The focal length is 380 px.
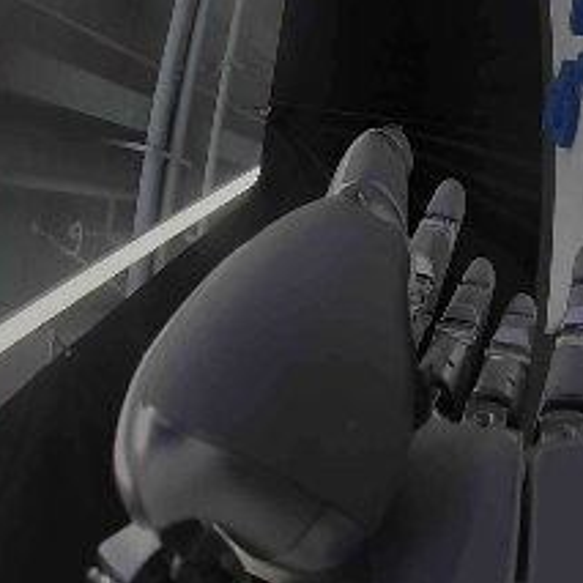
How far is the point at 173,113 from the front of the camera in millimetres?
2062

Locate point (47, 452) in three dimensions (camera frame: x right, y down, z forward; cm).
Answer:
(-55.0, 32.3, 75.3)

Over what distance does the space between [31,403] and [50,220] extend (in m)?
1.560

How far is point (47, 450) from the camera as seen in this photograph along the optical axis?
757mm

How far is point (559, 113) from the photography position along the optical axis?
0.205m

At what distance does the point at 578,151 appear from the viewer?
18.8cm

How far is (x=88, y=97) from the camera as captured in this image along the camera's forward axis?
181.5cm

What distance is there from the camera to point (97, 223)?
7.357 feet

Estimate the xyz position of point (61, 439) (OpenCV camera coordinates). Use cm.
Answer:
(-53.0, 30.1, 78.5)

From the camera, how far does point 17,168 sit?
1732 millimetres

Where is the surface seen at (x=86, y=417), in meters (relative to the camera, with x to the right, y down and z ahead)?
(-0.495, 0.266, 0.844)

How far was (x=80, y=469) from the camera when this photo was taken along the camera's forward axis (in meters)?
0.743

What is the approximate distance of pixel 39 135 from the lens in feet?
5.811
